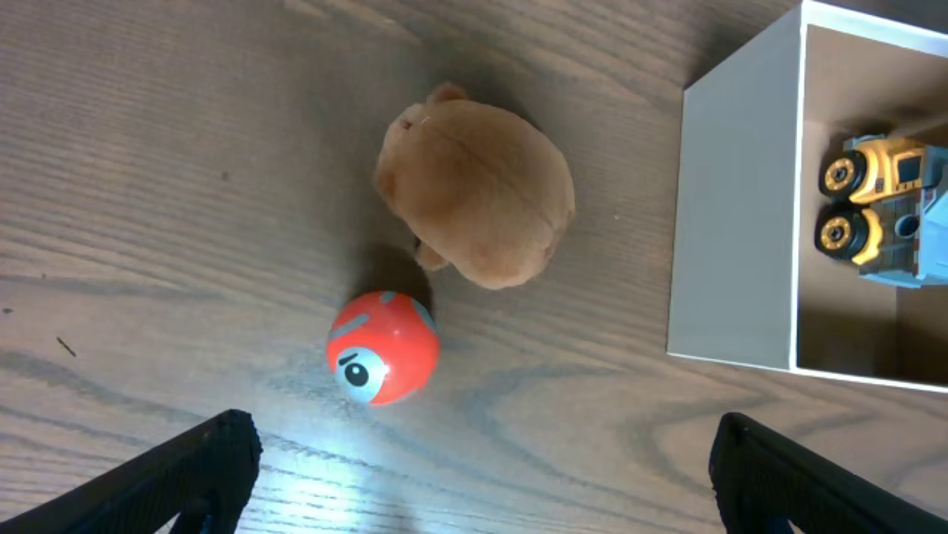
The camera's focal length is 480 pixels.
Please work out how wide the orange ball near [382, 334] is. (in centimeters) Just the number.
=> 5.4
